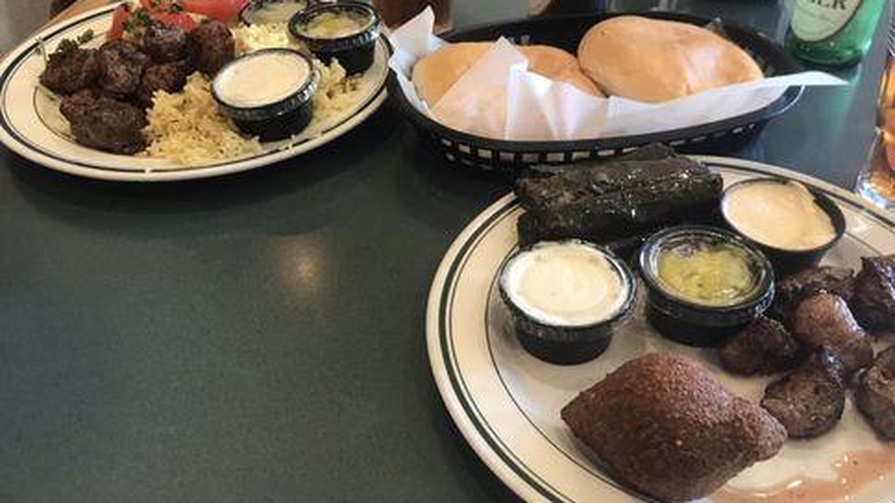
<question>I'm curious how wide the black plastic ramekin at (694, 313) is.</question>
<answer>2.6in</answer>
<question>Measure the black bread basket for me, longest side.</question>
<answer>8.9in</answer>
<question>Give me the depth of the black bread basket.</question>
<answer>26.2in</answer>
